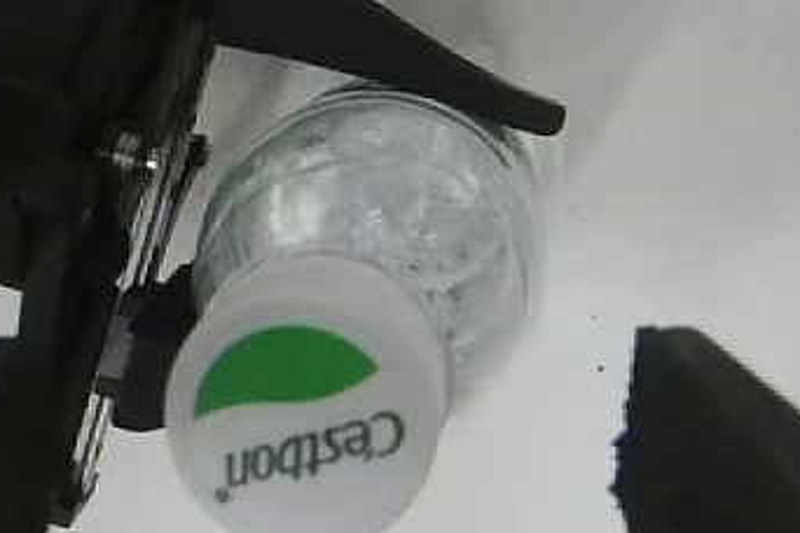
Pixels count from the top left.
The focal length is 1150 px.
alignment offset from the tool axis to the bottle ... 4 mm right; 3 mm up
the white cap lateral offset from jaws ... 3 mm left
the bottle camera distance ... 144 mm
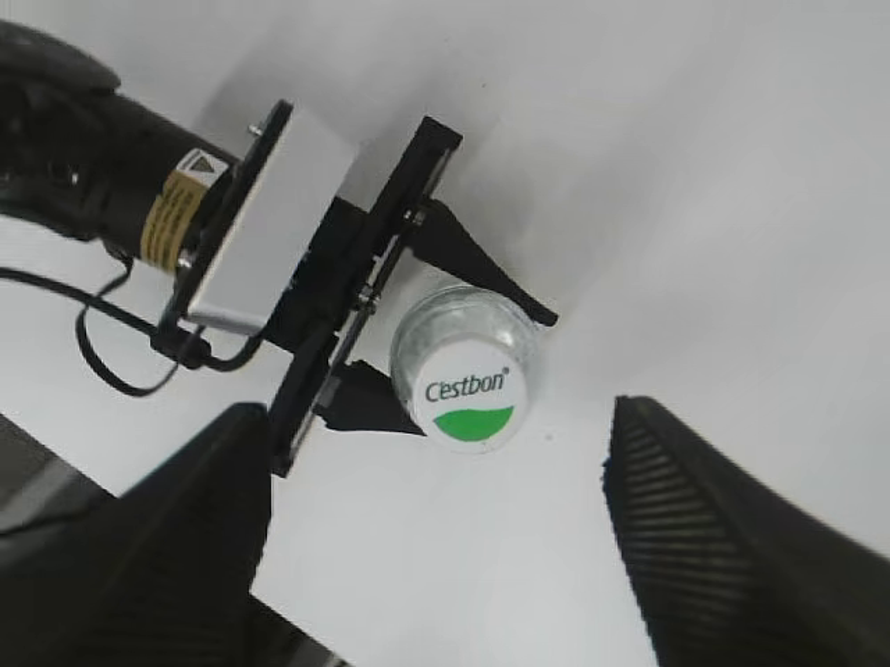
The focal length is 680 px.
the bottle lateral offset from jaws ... 8 mm right
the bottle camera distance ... 196 mm
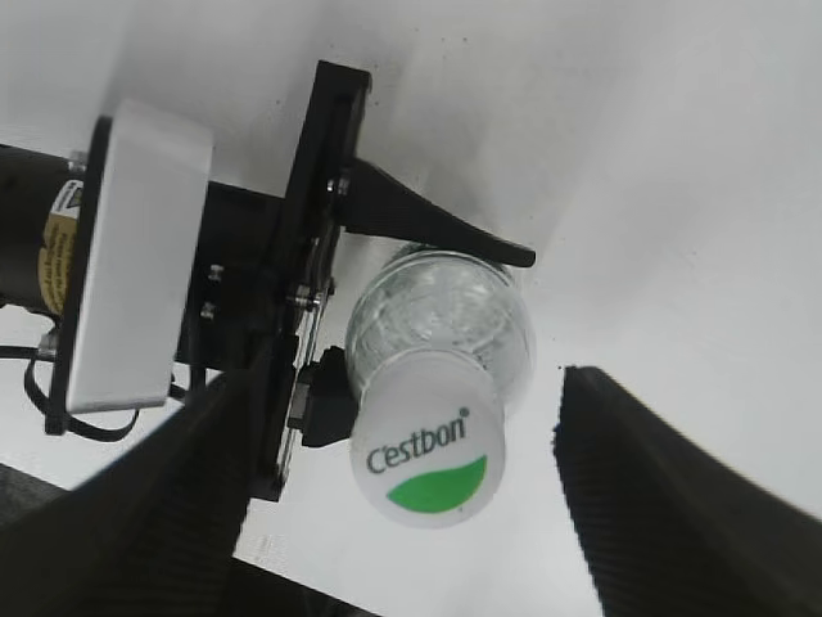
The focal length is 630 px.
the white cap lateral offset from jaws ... 4 mm right
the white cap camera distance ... 132 mm
